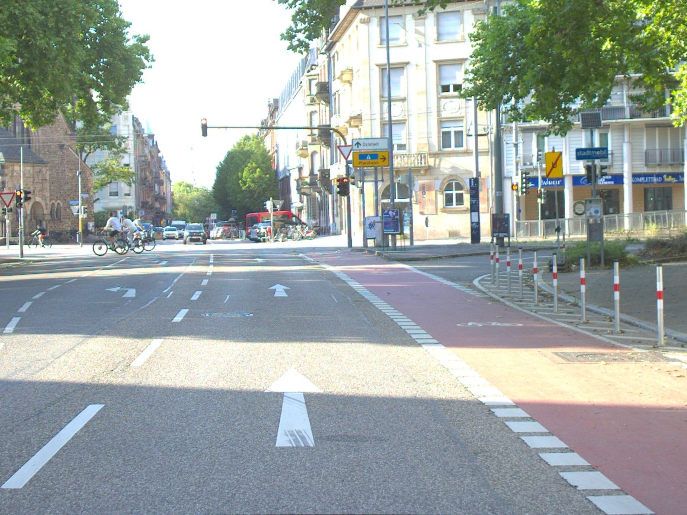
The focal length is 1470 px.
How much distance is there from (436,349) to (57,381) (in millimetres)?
4774

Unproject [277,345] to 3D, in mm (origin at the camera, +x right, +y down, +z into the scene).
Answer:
(-759, 1000, 16804)

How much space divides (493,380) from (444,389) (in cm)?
79

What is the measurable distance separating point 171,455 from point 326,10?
18.6 meters

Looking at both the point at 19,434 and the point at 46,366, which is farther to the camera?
the point at 46,366

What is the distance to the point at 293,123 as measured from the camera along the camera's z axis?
6680 cm

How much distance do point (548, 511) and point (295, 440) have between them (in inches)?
105

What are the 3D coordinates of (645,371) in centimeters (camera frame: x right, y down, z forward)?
(288, 108, 1407)

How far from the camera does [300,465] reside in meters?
8.88

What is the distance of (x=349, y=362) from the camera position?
592 inches

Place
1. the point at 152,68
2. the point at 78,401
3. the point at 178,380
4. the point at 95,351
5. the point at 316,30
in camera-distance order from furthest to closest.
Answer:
the point at 152,68 > the point at 316,30 > the point at 95,351 > the point at 178,380 > the point at 78,401

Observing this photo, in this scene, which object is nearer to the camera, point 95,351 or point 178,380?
point 178,380

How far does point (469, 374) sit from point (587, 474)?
5297 mm

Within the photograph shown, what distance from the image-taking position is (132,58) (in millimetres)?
63394

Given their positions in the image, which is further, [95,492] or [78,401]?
[78,401]

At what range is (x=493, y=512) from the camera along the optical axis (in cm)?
755

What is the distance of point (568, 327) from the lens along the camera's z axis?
1966 cm

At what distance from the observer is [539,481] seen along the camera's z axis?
8368 mm

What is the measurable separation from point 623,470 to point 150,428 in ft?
11.1

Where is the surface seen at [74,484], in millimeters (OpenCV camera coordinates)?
(-1508, 1263, 8215)

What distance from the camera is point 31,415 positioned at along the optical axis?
10888mm

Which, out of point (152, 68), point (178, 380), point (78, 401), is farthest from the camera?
point (152, 68)

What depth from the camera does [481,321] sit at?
20.7 meters
